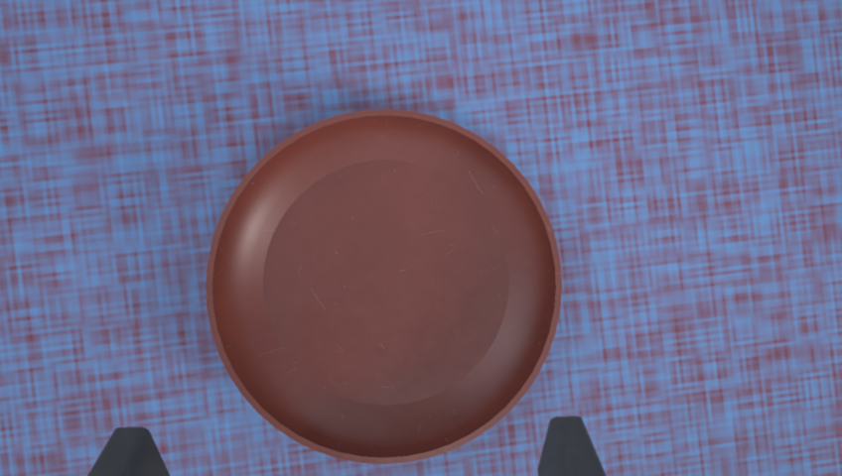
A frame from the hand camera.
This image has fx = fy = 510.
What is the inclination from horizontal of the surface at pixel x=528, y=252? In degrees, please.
43 deg.
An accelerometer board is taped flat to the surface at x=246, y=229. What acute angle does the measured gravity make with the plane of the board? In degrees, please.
45 deg.
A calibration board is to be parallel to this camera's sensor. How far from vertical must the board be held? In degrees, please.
87 deg.
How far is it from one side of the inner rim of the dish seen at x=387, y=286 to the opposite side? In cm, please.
11 cm.
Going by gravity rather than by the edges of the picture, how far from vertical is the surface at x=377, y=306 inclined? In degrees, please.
90 deg.
